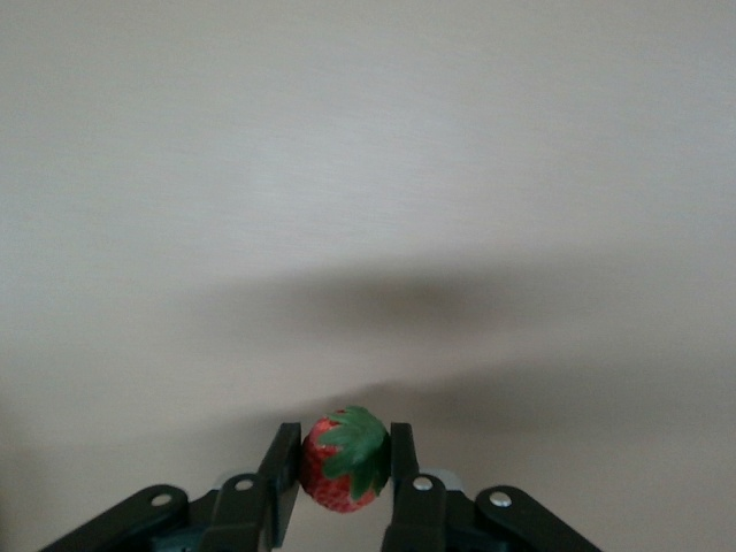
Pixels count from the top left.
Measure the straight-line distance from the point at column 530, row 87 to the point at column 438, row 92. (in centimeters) 3.7 centimeters
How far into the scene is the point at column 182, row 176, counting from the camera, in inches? 7.3 inches
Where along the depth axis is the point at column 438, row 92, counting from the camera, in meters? 0.179 meters
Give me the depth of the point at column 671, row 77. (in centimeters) 17.6 centimeters
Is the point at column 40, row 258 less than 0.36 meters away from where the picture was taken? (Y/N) Y
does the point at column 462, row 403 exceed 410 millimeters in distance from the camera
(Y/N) N
